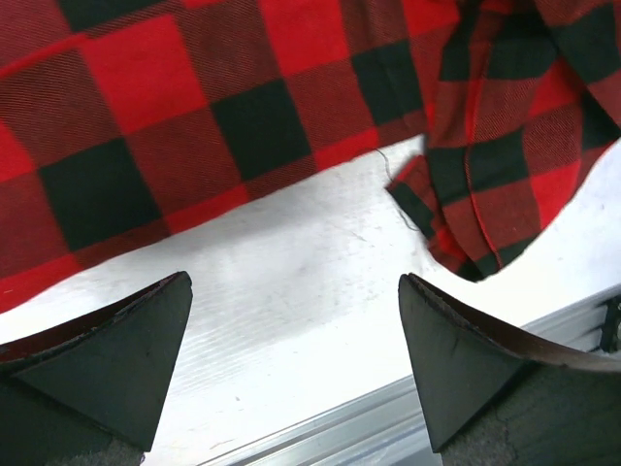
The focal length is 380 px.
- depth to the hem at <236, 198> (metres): 0.192
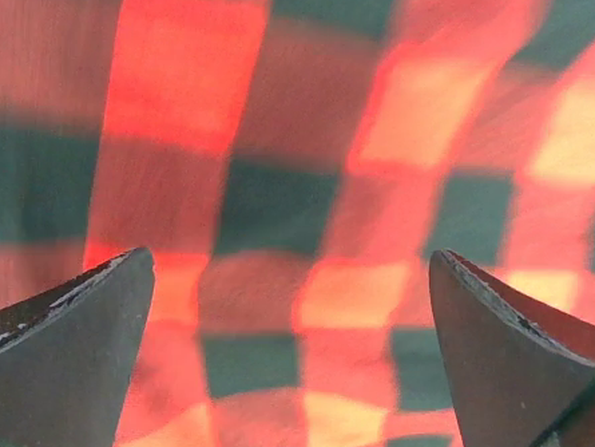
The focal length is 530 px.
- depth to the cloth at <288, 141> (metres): 0.183
